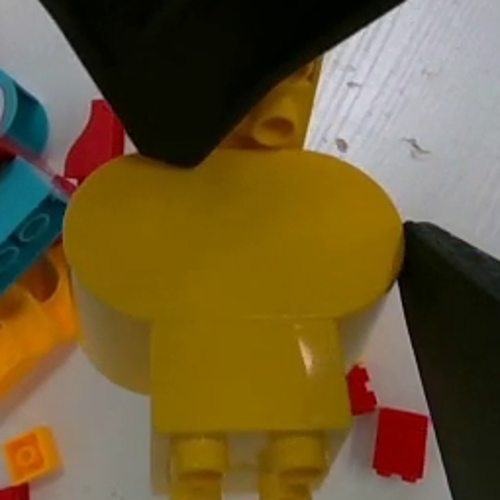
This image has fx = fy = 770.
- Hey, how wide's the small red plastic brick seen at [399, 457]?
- 1.6 cm
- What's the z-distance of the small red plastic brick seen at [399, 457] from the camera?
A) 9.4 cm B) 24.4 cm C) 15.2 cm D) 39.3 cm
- B
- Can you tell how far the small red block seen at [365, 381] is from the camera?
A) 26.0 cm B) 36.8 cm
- A
